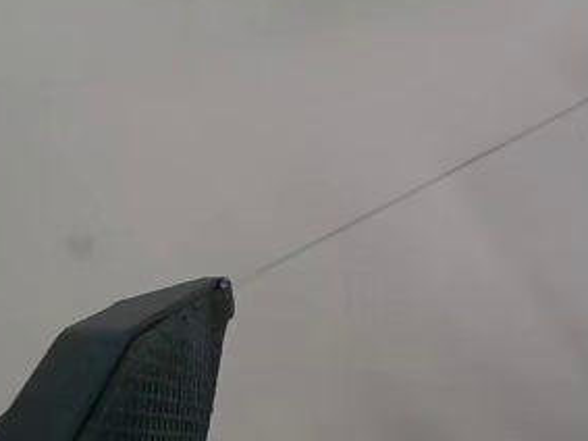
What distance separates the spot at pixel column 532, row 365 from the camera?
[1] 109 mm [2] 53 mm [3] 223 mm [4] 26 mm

3

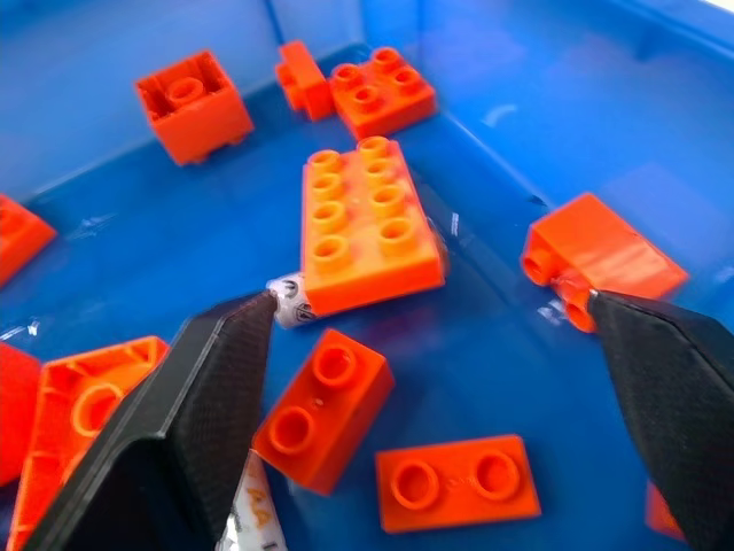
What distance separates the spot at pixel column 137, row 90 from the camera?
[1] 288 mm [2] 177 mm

2

